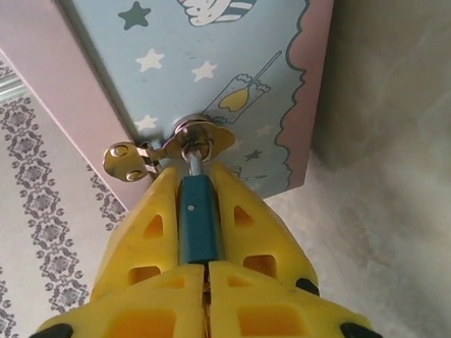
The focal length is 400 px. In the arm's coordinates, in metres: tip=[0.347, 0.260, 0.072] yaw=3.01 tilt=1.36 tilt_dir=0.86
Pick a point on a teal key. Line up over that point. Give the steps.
Teal key: pixel (198, 226)
Spot straight below the gripper: (443, 183)
Gap right in the picture ≈ -0.012 m
Gap up in the picture ≈ 0.000 m
Picture right, in the arm's axes = (cos(yaw), sin(yaw)) = (cos(3.01), sin(3.01)) = (-0.991, 0.131)
Picture up, in the arm's axes = (-sin(yaw), cos(yaw)) = (-0.131, -0.991)
Move = gap right × picture right + gap up × picture up = -0.012 × (-0.991, 0.131) + 0.000 × (-0.131, -0.991) = (0.012, -0.002) m
New position = tip + move = (0.347, 0.260) + (0.012, -0.002) = (0.359, 0.258) m
Distance to move = √(0.012² + (-0.002)²) = 0.012 m
Lined up before moving (within 0.02 m)? 0.012 < 0.02, so yes
